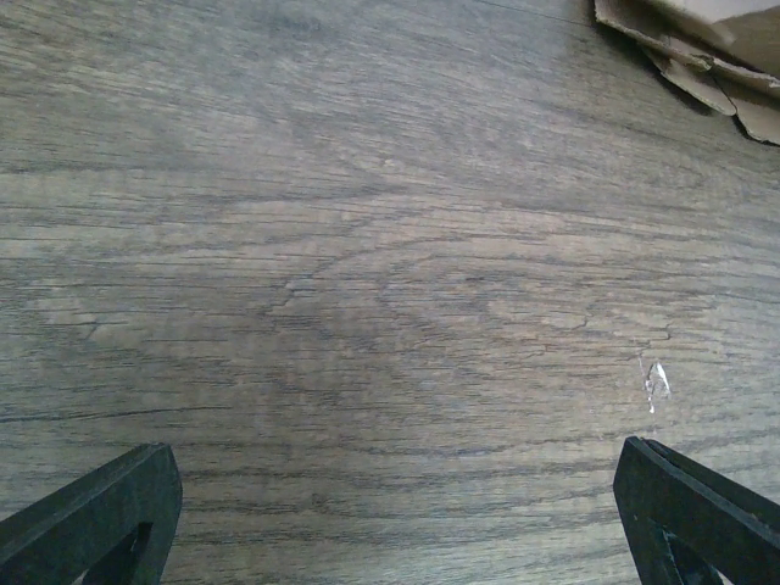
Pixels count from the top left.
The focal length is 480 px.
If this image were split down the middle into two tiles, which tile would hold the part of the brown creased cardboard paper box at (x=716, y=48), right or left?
Right
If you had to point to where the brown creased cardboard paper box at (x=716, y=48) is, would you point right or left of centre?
Right
